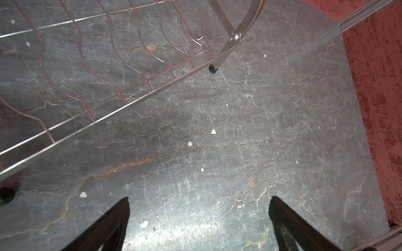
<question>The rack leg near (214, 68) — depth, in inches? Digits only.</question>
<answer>10.6</answer>
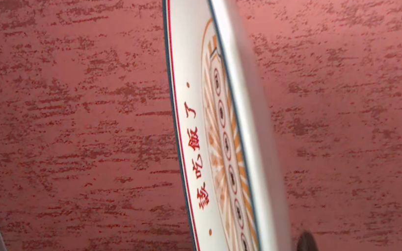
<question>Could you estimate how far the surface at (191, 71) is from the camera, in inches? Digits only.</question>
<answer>7.1</answer>
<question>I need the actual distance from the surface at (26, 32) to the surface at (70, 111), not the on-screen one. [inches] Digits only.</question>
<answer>4.7</answer>
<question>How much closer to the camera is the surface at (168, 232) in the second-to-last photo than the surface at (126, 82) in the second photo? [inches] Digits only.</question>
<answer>12.1</answer>
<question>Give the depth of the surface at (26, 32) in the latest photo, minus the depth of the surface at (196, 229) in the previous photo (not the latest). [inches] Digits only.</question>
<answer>12.6</answer>
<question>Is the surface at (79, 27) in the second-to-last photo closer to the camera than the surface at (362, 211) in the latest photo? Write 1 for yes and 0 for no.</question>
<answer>1</answer>
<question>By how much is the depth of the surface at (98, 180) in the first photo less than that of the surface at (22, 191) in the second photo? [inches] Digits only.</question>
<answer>18.9</answer>
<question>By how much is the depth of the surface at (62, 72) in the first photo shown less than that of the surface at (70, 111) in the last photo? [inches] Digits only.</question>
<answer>14.7</answer>
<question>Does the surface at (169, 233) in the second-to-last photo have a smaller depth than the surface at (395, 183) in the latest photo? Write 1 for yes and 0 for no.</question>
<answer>1</answer>
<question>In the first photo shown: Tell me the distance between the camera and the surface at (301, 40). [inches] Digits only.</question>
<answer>17.1</answer>
